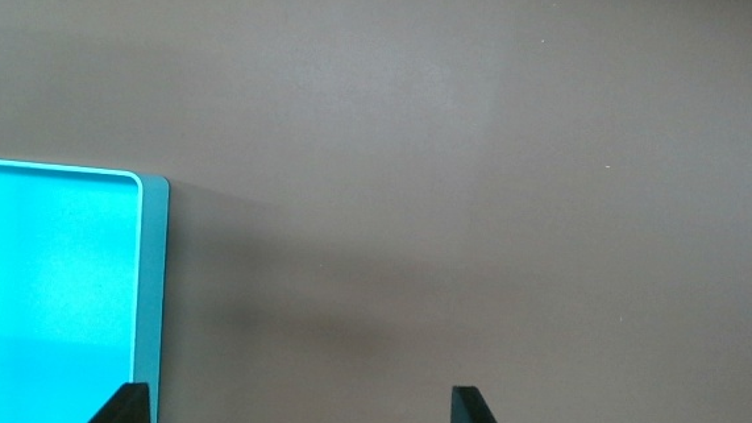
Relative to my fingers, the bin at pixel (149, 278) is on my left.
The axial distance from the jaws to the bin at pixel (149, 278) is 34 centimeters.
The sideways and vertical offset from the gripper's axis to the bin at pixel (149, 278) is 17 centimeters to the left and 4 centimeters down.
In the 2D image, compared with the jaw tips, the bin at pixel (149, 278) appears higher.
